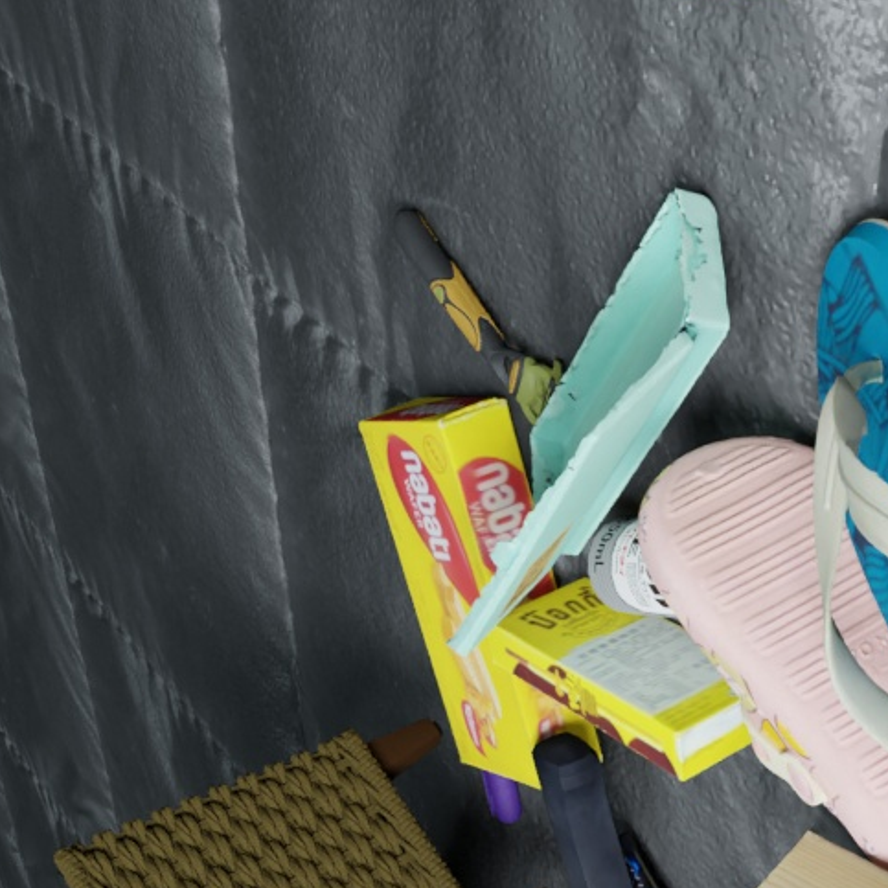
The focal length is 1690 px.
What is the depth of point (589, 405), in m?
0.658
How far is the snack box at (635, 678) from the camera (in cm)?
76.6
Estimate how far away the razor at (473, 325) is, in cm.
81.2
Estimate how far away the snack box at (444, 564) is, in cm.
87.8
